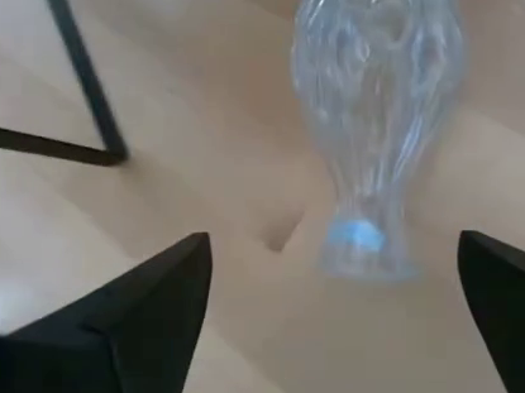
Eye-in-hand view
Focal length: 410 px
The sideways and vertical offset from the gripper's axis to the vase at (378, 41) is 0.022 m to the right and 0.049 m up.
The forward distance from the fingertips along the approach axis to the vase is 0.090 m.
